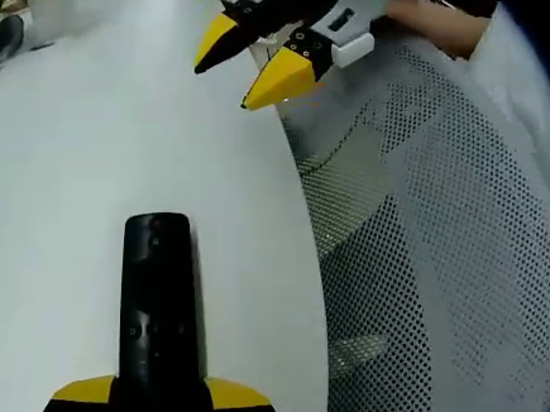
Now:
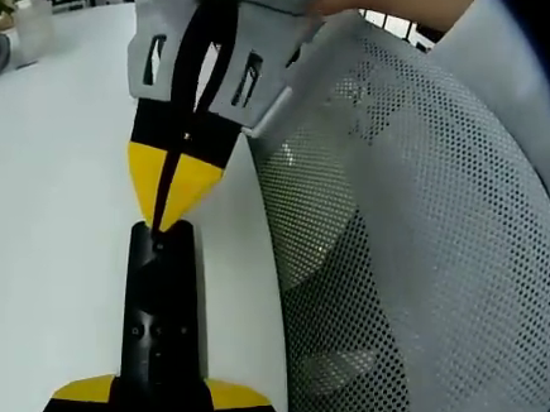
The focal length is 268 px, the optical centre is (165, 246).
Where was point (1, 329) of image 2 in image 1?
[34, 347]
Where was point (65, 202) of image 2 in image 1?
[98, 204]
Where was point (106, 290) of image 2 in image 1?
hidden
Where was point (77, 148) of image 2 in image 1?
[107, 140]
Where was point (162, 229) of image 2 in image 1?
moved
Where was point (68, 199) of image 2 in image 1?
[102, 199]
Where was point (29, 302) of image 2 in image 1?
[65, 318]
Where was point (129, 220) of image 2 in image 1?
hidden
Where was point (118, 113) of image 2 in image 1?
[149, 102]
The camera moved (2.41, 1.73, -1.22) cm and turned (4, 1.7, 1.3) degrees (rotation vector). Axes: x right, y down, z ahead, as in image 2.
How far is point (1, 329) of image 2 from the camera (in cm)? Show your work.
Match in image 1: (34, 347)
Lens distortion: too large to triangulate
Depth by eye ~ 13.8 cm
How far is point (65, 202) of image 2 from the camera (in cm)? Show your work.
Match in image 1: (98, 204)
Lens distortion: too large to triangulate
Depth by eye ~ 18.9 cm
